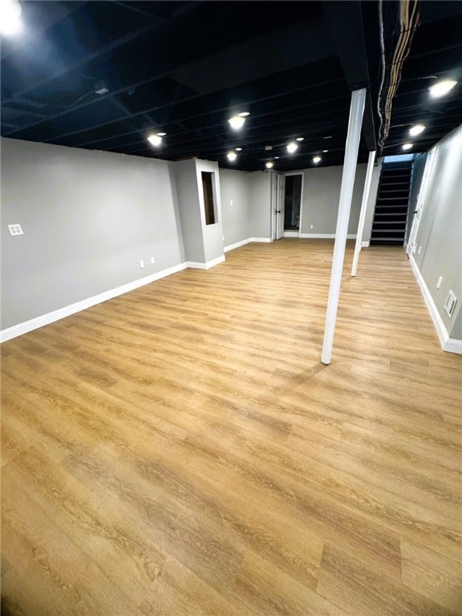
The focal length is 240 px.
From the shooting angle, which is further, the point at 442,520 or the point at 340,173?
the point at 340,173

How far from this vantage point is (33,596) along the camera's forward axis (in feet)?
3.23

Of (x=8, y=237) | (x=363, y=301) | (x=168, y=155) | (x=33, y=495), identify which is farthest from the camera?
(x=168, y=155)

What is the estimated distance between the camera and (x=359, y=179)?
7.28 metres

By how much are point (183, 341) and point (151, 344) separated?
0.35 metres

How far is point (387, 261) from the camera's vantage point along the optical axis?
545cm

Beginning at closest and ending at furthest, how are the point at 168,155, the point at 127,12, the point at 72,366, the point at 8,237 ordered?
the point at 127,12 < the point at 72,366 < the point at 8,237 < the point at 168,155

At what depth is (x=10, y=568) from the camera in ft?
3.50

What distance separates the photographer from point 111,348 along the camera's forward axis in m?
2.68

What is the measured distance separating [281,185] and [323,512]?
8781mm

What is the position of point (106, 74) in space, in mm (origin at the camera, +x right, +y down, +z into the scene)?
(-832, -1559, 1601)

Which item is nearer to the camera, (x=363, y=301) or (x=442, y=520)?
(x=442, y=520)

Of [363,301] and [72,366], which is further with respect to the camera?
[363,301]

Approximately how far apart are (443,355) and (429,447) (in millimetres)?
1200

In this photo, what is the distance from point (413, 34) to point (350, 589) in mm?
2720

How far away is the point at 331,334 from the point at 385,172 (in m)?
7.94

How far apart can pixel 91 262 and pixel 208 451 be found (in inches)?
137

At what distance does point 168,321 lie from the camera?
321 centimetres

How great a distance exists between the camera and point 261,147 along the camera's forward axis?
417 cm

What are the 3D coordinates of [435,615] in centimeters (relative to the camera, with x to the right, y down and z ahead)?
(75, 113, 88)

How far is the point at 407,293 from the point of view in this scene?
369 centimetres

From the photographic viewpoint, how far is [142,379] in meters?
2.17

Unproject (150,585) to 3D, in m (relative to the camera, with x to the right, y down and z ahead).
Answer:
(-0.33, 1.14, 0.99)
